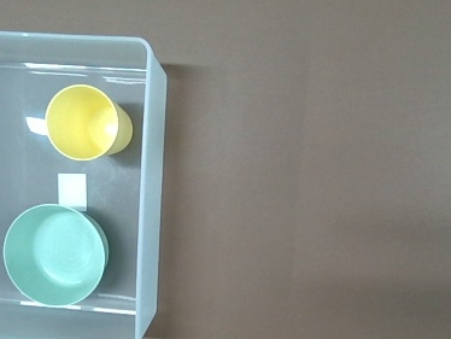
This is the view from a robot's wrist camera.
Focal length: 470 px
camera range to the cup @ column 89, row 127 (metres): 0.556
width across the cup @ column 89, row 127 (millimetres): 81
